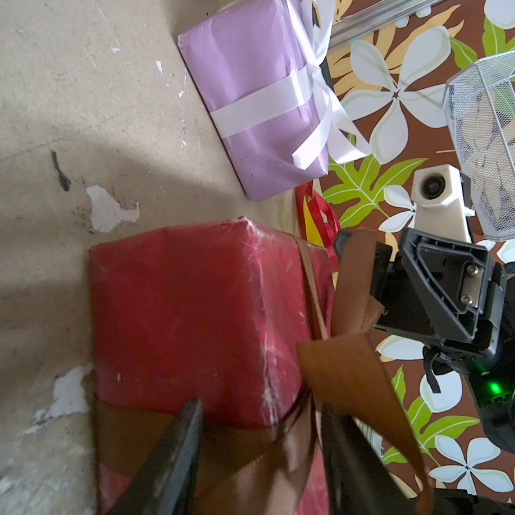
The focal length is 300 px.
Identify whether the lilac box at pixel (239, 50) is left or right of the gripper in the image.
The lilac box at pixel (239, 50) is positioned to the gripper's left.

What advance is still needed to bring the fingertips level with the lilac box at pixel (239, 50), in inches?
In the gripper's forward direction, the gap from the tips to the lilac box at pixel (239, 50) measures 7.4 in.

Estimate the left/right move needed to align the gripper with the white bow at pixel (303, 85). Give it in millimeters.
The horizontal offset in the image from the tool tip to the white bow at pixel (303, 85) is 28 mm right.

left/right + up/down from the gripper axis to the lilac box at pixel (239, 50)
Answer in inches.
To line the gripper up with the lilac box at pixel (239, 50) in its own frame, it should move 0.7 in left and 4.1 in up.

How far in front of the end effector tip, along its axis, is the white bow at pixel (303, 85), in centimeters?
Ignoring sideways offset, the white bow at pixel (303, 85) is ahead of the fingertips along the gripper's axis by 19.2 cm.

